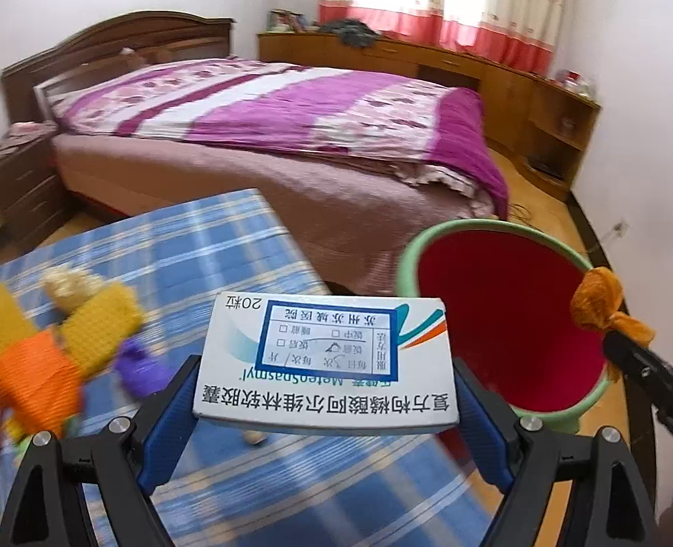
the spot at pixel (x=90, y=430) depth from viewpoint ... 15.7 centimeters
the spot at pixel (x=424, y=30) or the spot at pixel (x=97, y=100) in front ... the spot at pixel (x=97, y=100)
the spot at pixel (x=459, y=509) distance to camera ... 15.0 centimeters
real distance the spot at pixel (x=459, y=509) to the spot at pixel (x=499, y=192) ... 62.2 centimeters
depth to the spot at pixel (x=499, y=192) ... 60.2 centimeters
